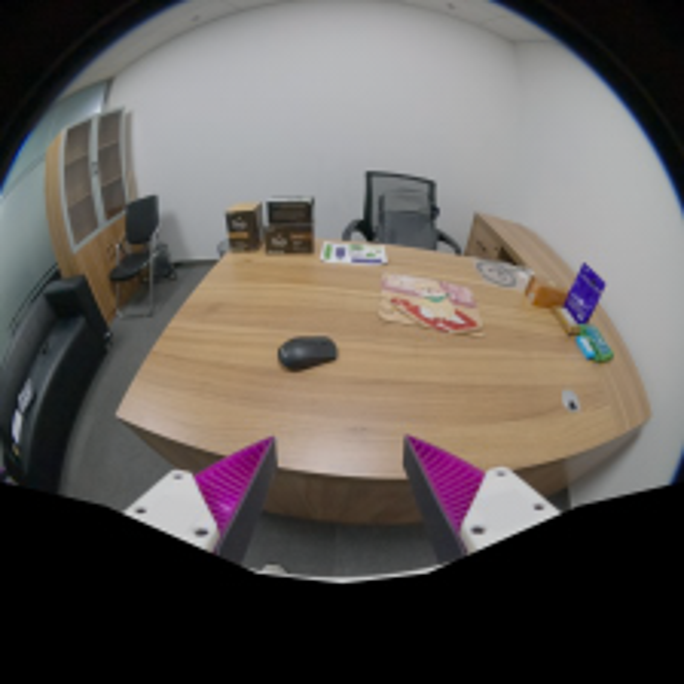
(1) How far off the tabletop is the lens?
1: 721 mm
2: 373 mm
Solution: 2: 373 mm
